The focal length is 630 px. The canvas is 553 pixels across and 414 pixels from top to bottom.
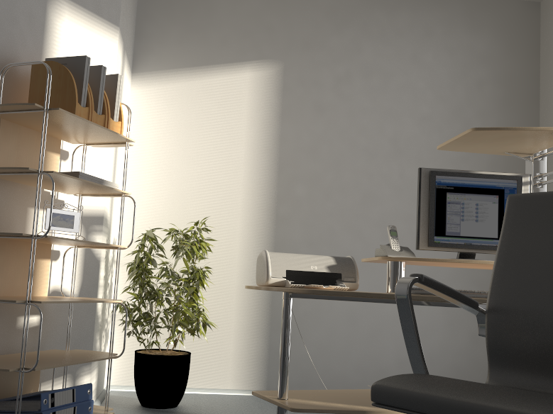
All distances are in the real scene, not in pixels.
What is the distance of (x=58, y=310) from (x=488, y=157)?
10.4ft

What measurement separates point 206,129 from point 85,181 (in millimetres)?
1863

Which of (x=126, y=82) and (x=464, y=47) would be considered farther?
(x=464, y=47)

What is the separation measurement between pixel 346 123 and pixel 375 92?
0.32 meters

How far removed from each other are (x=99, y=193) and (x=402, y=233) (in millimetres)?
2328

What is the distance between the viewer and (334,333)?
171 inches

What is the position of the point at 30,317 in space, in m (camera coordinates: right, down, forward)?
(-1.14, 0.51, 2.89)

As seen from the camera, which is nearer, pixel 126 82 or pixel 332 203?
pixel 126 82

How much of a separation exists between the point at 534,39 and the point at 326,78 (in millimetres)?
1644

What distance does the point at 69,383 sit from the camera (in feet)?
10.3

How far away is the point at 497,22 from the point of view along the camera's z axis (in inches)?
188

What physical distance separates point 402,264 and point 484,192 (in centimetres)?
53

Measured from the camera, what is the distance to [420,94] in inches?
182

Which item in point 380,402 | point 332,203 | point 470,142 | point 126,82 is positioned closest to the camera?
point 380,402

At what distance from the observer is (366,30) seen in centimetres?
463

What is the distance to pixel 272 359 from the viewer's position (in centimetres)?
425

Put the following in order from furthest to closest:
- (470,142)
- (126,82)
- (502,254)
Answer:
(126,82), (470,142), (502,254)

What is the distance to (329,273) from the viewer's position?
288cm

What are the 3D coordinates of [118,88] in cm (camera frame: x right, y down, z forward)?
(-73, -55, 292)

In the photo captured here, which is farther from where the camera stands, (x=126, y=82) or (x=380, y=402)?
(x=126, y=82)

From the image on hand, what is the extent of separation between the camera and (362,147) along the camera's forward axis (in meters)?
4.52

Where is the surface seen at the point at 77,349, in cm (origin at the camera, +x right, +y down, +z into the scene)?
(-102, 73, 322)

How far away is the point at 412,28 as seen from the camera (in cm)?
468
